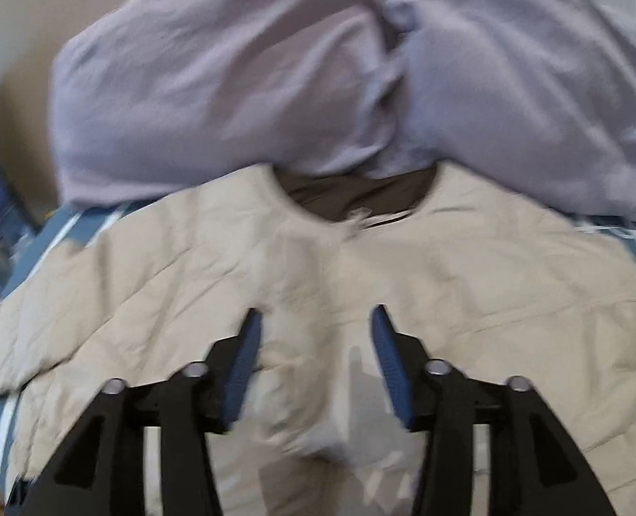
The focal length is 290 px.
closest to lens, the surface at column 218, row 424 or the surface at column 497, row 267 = The surface at column 218, row 424
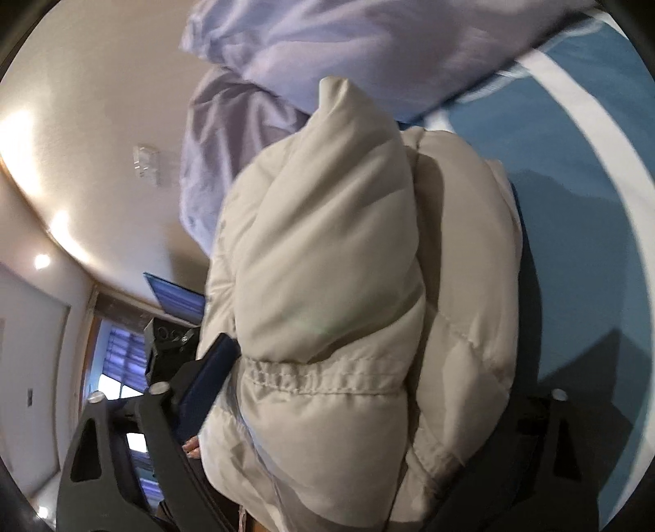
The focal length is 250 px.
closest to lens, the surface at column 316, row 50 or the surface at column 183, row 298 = The surface at column 316, row 50
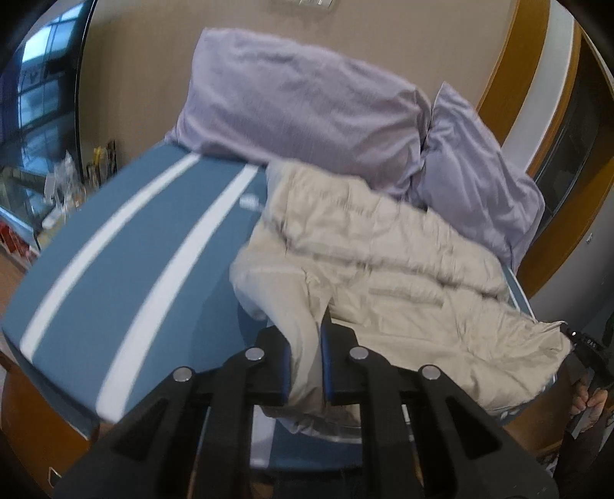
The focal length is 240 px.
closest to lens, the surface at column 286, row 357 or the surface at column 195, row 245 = The surface at column 286, row 357
